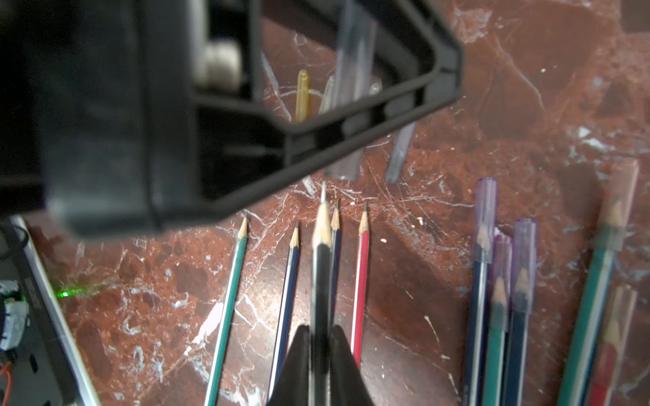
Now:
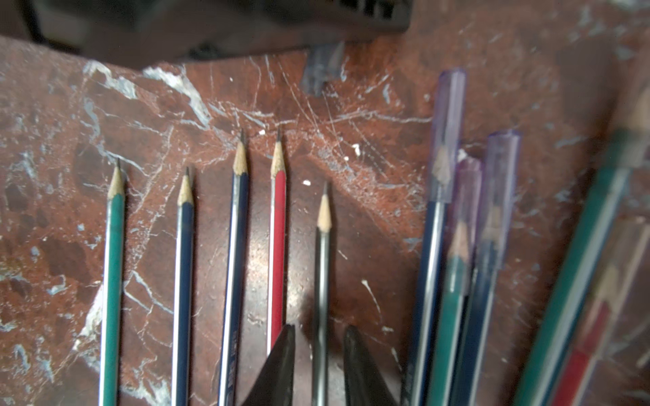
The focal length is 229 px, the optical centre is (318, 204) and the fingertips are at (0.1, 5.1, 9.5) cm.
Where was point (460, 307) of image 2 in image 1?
[503, 341]
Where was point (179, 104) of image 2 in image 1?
[294, 179]
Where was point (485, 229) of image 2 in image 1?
[517, 284]
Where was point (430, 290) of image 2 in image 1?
[478, 328]
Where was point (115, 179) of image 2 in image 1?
[244, 226]
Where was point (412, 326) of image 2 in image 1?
[465, 356]
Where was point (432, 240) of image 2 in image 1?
[479, 289]
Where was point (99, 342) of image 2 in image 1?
[208, 350]
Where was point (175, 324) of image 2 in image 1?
[276, 340]
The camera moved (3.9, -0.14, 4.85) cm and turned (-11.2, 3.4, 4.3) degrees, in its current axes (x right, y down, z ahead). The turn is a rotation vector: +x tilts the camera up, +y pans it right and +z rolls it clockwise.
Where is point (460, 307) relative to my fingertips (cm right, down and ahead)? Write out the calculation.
In image 1: (503, 341)
Lens distortion: small, but non-square pixels can throw off triangulation
Estimated depth ≈ 8.7 cm
Right of the camera ≈ 5.4 cm
Down from the camera ≈ 3.7 cm
Offset = (right, down, depth) - fingertips = (5.4, 3.7, 8.7) - (0.1, 5.1, 9.5) = (5.3, -1.4, -0.8) cm
If I closed now, would that point be between the fingertips? no
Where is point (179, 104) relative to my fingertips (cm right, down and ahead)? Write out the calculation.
In image 1: (294, 179)
Lens distortion: small
Corrected for the turn = (294, 179) rotated by (11.2, -3.4, -4.3) degrees = (275, 134)
Parallax in x = 275 - 179 = 96 px
Pixels from centre = 275 - 318 = -43 px
Depth = (focal length · move right - pixels from centre · move ahead) / parallax = (229 · 3.9 - (-43) · 4.85) / 96 = (893.1 - (-208.55)) / 96 = 1101.65 / 96 = 11.5 cm
Right of the camera ≈ -7.0 cm
Down from the camera ≈ -4.7 cm
Offset = (right, down, depth) - fingertips = (-7.0, -4.7, 11.5) - (0.1, 5.1, 9.5) = (-7.1, -9.8, 2.0) cm
If I closed now, would that point be between the fingertips? no
